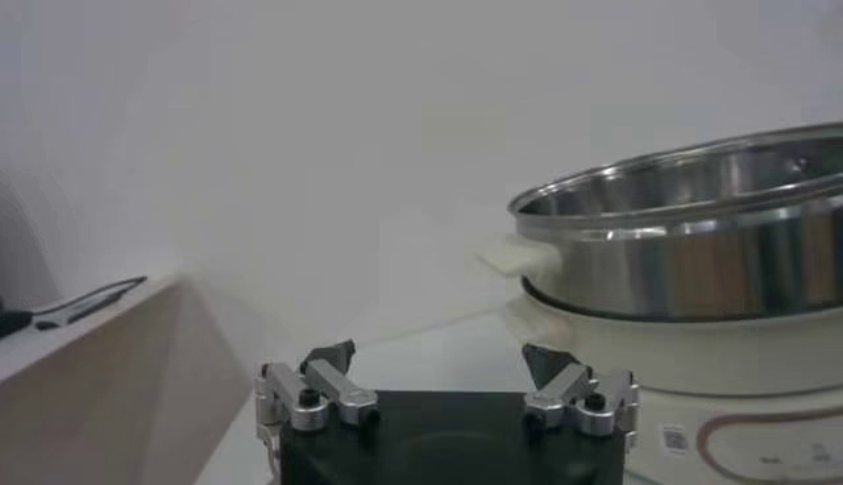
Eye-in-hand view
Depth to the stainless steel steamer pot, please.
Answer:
25.4 cm
